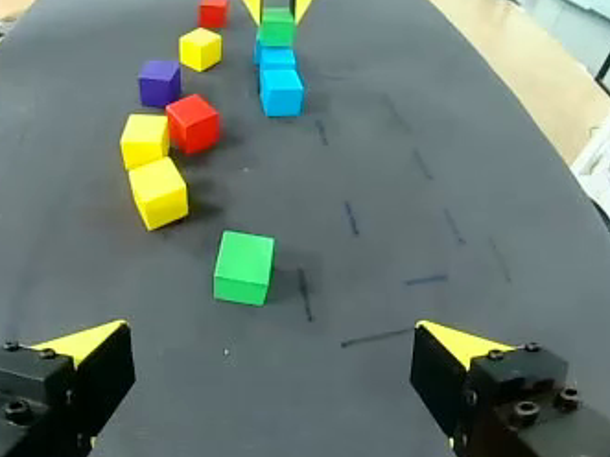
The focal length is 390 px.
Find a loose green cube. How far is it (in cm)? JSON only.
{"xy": [244, 266], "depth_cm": 20.7}
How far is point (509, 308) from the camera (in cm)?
24.2
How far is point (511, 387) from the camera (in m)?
0.062
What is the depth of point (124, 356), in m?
0.103
